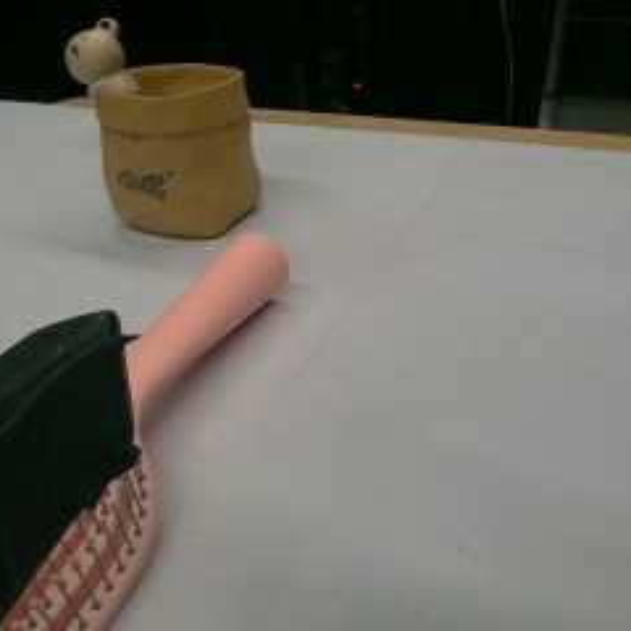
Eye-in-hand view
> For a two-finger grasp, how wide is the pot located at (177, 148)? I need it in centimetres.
My estimate is 7.7 centimetres.
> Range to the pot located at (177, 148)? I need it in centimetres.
It's about 27.9 centimetres away.
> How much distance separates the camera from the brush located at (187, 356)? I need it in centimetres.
Maybe 20.5 centimetres.
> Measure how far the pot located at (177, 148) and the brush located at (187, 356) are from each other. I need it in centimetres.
Approximately 12.5 centimetres.
